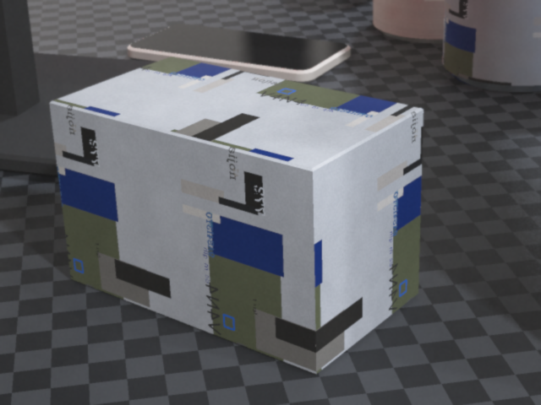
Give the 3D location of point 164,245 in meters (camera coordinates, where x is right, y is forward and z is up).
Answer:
(-0.040, 0.414, -0.016)

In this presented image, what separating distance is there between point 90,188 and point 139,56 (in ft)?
1.07

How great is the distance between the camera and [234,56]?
0.72 meters

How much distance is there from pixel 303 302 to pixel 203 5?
535mm

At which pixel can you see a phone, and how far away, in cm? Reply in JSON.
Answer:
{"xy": [243, 51], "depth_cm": 72.6}

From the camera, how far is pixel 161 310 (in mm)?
429

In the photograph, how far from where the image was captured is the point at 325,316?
0.38 m

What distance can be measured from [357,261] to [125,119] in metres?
0.10

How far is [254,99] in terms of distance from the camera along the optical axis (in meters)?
0.42

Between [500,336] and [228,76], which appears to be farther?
[228,76]

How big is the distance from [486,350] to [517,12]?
0.958ft

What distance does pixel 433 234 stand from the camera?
19.17 inches

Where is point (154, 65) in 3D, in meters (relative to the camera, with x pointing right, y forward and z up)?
(-0.049, 0.464, 0.058)

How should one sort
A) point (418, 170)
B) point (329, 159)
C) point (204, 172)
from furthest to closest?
point (418, 170) > point (204, 172) > point (329, 159)

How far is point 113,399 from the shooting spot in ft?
1.24

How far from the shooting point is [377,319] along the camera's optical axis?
415 mm

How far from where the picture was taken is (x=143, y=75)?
17.78 inches

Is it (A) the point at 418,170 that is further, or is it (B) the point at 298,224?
(A) the point at 418,170
